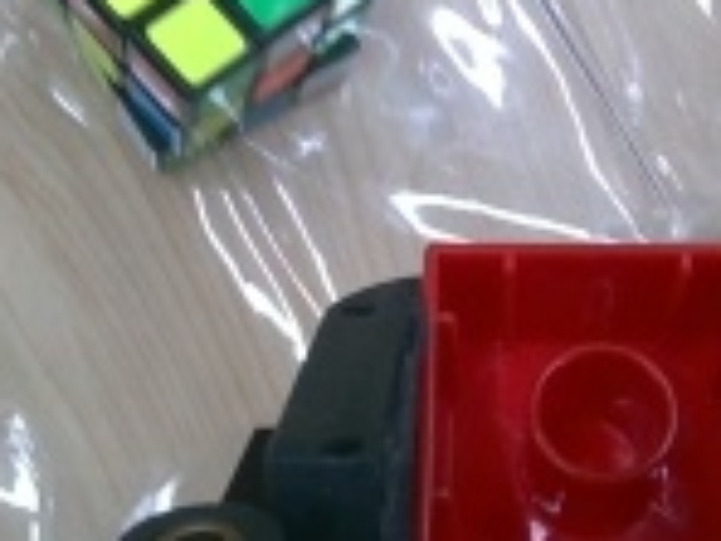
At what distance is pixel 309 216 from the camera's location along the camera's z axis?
0.887 ft

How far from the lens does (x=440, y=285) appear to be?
0.329 feet

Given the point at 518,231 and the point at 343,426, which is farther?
the point at 518,231

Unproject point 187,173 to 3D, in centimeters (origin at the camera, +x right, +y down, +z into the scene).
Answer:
(-4.1, -2.4, 26.8)

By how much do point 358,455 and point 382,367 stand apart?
0.01 metres

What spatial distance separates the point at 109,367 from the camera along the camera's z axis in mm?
259

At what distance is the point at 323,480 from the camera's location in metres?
0.07

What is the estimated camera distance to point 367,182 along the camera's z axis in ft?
0.90

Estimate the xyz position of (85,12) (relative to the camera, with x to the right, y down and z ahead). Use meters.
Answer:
(-0.053, -0.051, 0.220)

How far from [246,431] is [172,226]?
5.3 centimetres

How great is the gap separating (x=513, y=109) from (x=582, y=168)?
24mm

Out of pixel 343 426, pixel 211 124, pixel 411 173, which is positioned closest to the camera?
pixel 343 426

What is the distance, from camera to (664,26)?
0.29 metres

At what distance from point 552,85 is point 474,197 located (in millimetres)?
39

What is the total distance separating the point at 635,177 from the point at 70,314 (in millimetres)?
148

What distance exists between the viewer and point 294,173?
27.2cm

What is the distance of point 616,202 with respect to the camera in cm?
28.1

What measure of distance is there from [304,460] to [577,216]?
217mm

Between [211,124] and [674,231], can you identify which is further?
[674,231]

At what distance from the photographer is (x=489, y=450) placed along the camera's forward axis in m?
0.09

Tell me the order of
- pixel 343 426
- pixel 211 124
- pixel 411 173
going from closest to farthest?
pixel 343 426, pixel 211 124, pixel 411 173

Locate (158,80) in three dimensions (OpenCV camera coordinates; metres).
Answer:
(-0.039, -0.037, 0.217)
